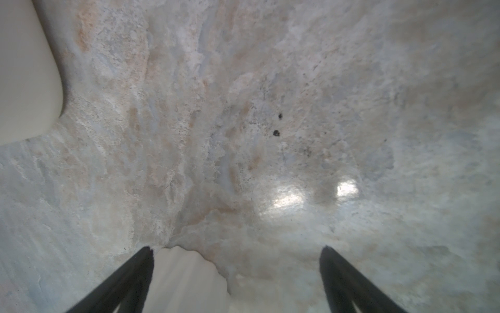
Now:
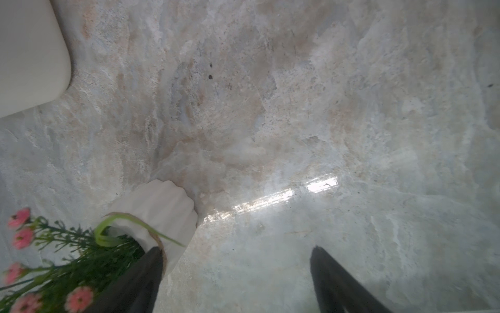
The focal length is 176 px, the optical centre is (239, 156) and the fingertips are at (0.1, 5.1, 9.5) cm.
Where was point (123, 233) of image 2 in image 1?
out of view
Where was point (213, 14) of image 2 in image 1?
[299, 33]
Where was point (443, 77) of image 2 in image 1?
out of view
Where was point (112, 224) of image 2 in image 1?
out of view
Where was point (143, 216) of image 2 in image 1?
out of view
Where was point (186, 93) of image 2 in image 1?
[233, 149]
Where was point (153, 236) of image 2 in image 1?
out of view
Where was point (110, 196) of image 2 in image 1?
[117, 249]
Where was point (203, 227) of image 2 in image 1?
[236, 309]
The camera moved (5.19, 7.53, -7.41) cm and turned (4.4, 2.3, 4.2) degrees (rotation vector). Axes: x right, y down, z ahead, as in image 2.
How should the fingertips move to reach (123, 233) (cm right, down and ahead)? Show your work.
Match in image 1: out of view, so can't triangulate
Estimated depth ≈ 17.3 cm
Right of the camera ≈ -11.5 cm
Down from the camera ≈ 7.0 cm
Offset = (right, down, depth) - fingertips = (-11.5, 7.0, 17.3) - (0.1, 5.1, 9.5) = (-11.6, 1.9, 7.8) cm
If I closed now, would that point be between the fingertips? no
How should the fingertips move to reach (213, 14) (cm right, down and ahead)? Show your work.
Match in image 1: (299, 33)
Lens distortion: small
Without the rotation = (299, 33) rotated by (-4.4, -2.3, -4.2) degrees = (280, 50)
Parallax in x = 280 - 213 = 67 px
Pixels from centre = 280 - 239 = 41 px
Depth = (focal length * move right - pixels from centre * move ahead) / parallax = (176 * 5.19 - 41 * (-7.41)) / 67 = (913.44 - (-303.81)) / 67 = 1217.25 / 67 = 18.2 cm
Right of the camera ≈ -2.7 cm
Down from the camera ≈ -13.8 cm
Offset = (right, down, depth) - fingertips = (-2.7, -13.8, 18.2) - (0.1, 5.1, 9.5) = (-2.8, -18.9, 8.7) cm
If I closed now, would that point be between the fingertips? no
